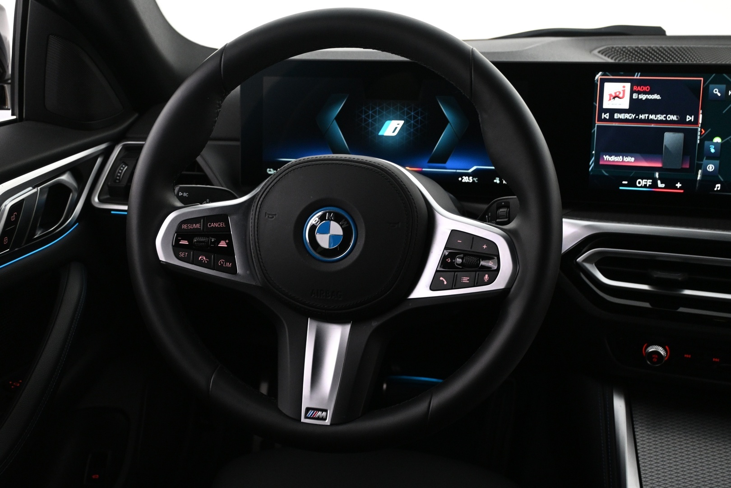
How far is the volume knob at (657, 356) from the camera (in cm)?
84.5
